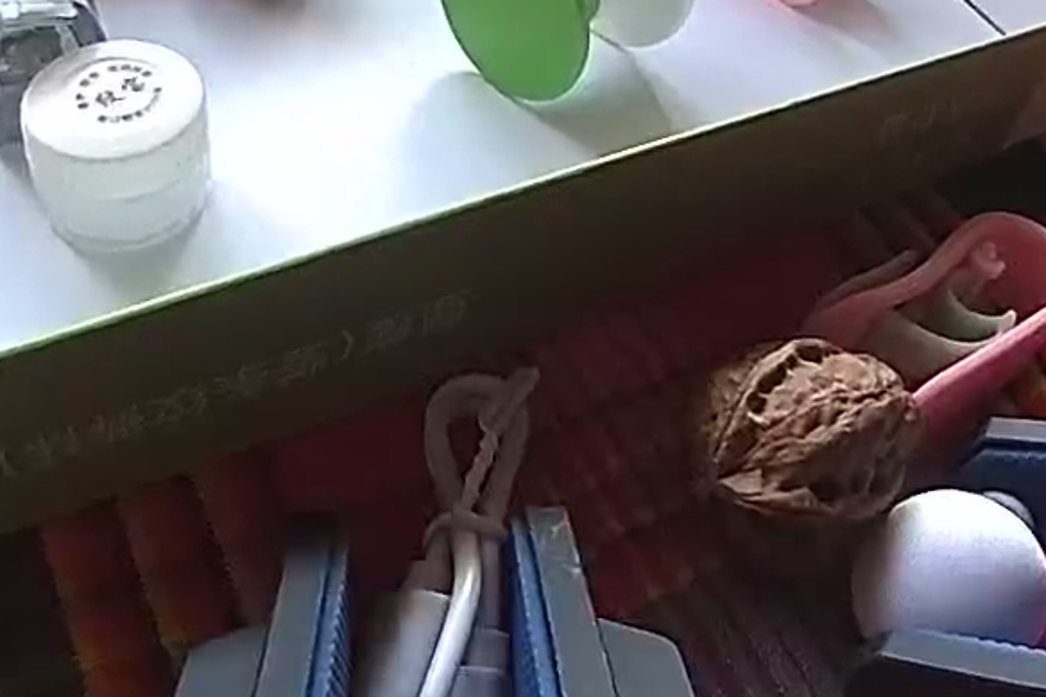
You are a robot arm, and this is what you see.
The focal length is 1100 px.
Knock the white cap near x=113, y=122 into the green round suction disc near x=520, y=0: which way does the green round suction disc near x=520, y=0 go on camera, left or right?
right
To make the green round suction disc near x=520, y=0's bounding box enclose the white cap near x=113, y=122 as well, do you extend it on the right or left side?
left
